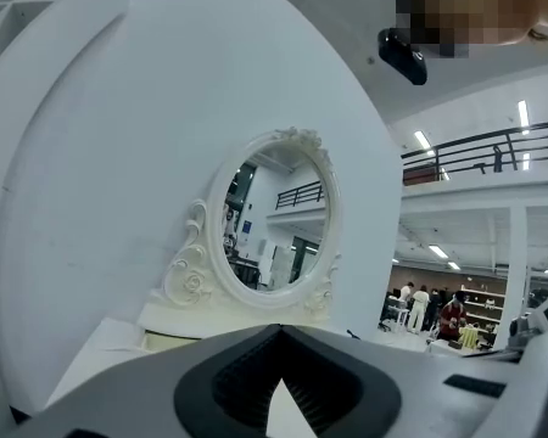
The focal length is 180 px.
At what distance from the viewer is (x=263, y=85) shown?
689 mm

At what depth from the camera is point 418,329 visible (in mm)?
4449

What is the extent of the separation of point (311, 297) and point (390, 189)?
3.009 ft

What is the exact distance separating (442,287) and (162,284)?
8.298m

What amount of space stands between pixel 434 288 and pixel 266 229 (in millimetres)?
7812

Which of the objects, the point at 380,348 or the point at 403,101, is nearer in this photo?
the point at 380,348

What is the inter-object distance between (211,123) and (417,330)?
24.355ft

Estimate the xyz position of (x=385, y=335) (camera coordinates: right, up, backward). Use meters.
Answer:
(3.037, -3.135, -3.933)

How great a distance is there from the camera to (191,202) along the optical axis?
564mm

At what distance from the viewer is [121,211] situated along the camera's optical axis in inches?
18.44

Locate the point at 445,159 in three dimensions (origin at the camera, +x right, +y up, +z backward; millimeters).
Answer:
(3294, 1236, -2724)

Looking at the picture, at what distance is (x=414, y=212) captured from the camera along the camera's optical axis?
114.74 inches

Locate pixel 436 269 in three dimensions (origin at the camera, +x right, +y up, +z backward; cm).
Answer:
(593.5, -173.6, -517.5)

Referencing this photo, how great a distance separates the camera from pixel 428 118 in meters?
3.774

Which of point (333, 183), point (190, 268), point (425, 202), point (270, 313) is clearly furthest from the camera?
point (425, 202)

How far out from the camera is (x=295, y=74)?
2.512 ft

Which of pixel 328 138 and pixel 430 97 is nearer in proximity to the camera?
pixel 328 138

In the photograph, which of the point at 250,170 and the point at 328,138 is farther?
the point at 328,138

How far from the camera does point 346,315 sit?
81.9 cm

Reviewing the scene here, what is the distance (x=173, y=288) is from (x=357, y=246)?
2.712ft

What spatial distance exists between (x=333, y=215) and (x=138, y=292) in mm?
783

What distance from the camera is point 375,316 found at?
0.976 m

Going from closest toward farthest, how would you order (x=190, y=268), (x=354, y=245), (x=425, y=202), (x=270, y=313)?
(x=190, y=268)
(x=270, y=313)
(x=354, y=245)
(x=425, y=202)
